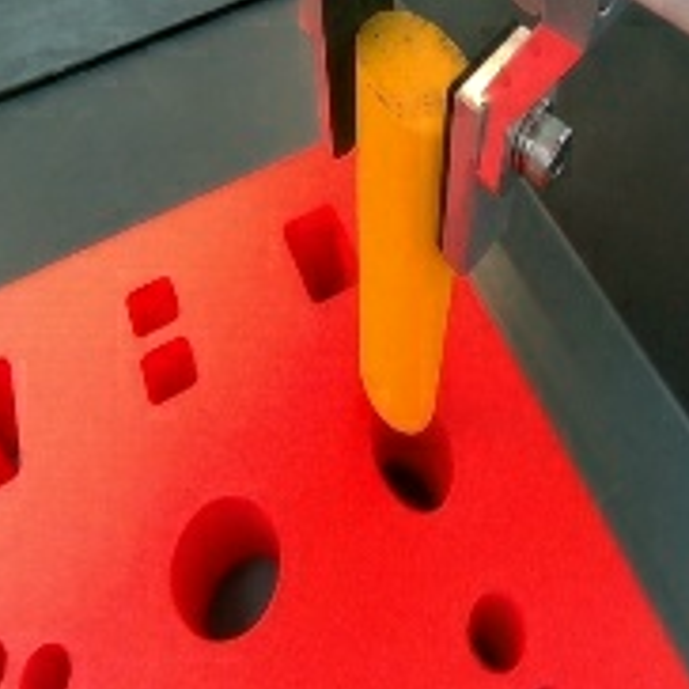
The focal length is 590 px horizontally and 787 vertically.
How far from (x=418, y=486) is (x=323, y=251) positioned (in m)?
0.090

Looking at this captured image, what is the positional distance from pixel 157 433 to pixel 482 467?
11.6cm

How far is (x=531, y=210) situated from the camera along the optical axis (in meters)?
0.316

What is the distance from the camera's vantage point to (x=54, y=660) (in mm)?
193

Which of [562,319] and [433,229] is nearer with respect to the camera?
[433,229]

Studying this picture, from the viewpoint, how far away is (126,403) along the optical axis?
22.3 centimetres

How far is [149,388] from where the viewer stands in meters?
0.231

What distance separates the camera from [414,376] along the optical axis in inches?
7.04

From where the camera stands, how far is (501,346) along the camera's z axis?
22.6 cm

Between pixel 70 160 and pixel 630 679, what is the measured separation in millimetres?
335

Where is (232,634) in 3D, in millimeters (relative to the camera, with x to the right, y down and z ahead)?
(-42, 82, 232)

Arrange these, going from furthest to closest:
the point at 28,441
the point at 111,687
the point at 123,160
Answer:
1. the point at 123,160
2. the point at 28,441
3. the point at 111,687

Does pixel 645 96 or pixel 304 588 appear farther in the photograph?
pixel 645 96

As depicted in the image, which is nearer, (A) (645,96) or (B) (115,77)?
(A) (645,96)

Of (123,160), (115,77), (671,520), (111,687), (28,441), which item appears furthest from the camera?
(115,77)

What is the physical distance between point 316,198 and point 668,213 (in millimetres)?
158

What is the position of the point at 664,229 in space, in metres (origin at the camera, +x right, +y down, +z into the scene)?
(0.145, -0.039, 0.256)

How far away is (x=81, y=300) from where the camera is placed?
243 millimetres

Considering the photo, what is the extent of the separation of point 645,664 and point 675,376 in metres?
0.123

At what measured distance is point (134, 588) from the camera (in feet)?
0.642

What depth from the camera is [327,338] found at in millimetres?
231

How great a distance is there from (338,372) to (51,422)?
10.5 centimetres

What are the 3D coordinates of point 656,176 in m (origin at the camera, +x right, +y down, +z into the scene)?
(0.141, -0.057, 0.255)
